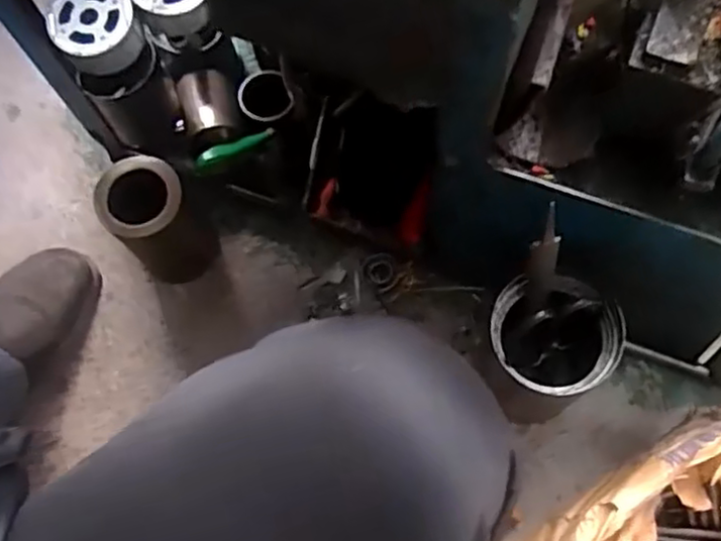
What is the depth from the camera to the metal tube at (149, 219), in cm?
74.8
